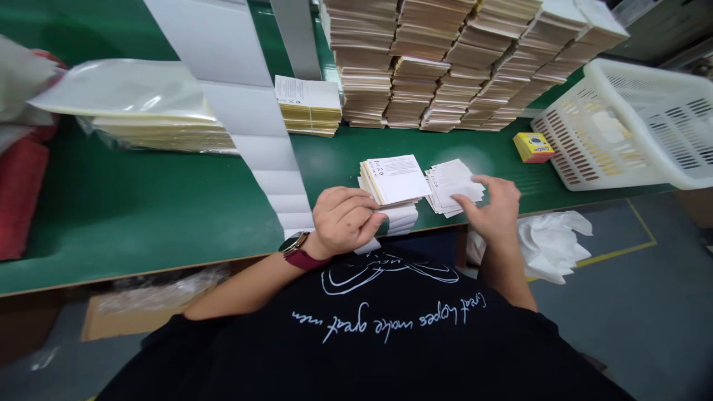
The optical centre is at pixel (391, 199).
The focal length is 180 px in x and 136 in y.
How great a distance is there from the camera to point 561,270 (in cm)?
56.4

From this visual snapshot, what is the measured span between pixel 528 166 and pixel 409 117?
33.7 cm

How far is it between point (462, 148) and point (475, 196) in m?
0.17

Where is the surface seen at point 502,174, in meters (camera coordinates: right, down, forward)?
(0.252, -0.076, 0.399)

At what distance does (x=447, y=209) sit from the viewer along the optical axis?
32.9 cm

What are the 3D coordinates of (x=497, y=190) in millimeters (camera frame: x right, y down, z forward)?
(155, -19, 255)

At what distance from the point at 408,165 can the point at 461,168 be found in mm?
160

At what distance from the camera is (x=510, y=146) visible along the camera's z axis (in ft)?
1.48

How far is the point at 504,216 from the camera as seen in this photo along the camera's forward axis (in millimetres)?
247

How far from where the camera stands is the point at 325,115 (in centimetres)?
27.9

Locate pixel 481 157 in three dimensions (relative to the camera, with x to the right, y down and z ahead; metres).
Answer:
(0.211, -0.133, 0.409)

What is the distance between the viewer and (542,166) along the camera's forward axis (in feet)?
1.49

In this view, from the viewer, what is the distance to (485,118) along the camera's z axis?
1.271ft

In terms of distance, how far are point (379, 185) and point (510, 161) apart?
0.37 metres

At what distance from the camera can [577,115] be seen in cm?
37.5

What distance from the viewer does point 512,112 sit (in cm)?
38.5
